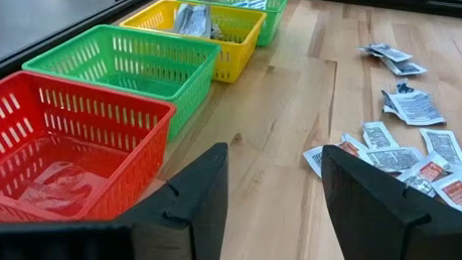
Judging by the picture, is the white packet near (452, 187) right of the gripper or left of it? right
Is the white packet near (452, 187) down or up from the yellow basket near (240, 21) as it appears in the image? down
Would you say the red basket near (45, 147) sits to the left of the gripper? yes
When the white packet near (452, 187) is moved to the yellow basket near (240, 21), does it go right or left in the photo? left
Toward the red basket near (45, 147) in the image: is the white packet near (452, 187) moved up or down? up
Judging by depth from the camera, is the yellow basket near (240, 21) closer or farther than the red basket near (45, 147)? farther
